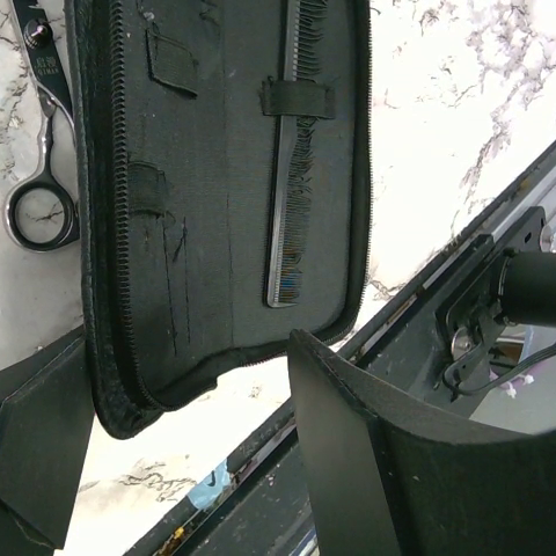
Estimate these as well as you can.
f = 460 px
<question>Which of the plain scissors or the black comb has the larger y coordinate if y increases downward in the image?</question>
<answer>The black comb.</answer>
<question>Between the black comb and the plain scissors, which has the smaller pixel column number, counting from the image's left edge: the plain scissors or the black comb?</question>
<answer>The plain scissors.</answer>
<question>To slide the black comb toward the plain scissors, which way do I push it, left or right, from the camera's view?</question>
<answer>Left.</answer>
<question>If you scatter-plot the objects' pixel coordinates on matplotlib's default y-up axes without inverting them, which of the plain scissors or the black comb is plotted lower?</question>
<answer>The plain scissors.</answer>
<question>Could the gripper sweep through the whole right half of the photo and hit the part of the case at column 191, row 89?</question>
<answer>No.</answer>
